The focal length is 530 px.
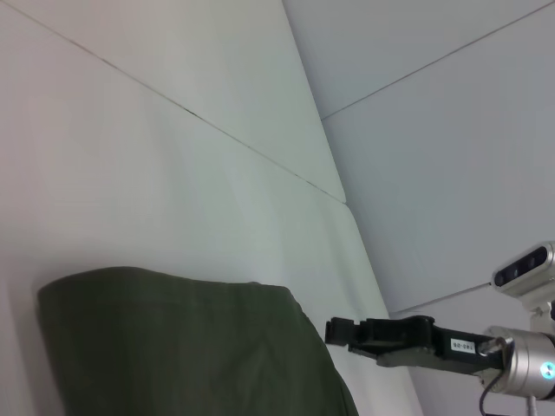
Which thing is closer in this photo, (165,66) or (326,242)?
(165,66)

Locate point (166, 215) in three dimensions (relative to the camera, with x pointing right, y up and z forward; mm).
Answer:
(-79, -3, 397)

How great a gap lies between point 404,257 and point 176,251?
56.8 cm

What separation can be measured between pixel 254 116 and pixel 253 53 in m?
0.145

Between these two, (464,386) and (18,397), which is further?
(464,386)

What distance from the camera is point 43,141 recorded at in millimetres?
314

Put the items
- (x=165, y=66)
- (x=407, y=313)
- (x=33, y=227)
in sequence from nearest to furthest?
1. (x=33, y=227)
2. (x=165, y=66)
3. (x=407, y=313)

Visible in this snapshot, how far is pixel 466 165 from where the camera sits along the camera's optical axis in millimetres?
852

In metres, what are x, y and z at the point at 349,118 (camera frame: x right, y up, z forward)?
(0.140, 0.169, 0.958)

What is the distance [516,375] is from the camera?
466mm

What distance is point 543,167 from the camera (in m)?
0.801

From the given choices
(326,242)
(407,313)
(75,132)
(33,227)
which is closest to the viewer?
(33,227)

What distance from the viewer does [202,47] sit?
59.2cm

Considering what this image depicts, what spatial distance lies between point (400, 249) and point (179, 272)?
573 mm

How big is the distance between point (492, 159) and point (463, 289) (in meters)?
0.209

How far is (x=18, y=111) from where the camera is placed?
0.306 meters

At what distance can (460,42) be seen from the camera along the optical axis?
88.5cm

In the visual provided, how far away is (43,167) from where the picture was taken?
1.003ft

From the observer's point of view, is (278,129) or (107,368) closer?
(107,368)

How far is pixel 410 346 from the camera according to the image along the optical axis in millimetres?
483

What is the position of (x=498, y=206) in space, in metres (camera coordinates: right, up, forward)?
(0.349, 0.007, 0.821)

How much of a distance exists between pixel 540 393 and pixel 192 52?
1.548 feet

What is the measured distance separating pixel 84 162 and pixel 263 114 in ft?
1.247
